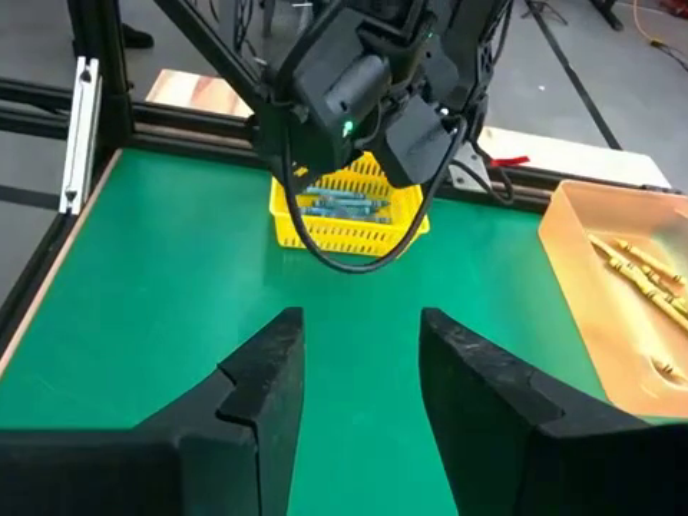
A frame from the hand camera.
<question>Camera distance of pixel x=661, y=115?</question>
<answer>2.78 metres</answer>
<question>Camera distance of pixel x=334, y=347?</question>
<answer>0.40 metres</answer>
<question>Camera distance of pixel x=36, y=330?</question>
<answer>0.36 metres</answer>
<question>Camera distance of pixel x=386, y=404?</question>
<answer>0.38 metres</answer>
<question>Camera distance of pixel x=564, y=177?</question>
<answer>0.62 metres</answer>
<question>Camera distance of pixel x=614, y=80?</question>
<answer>2.98 metres</answer>
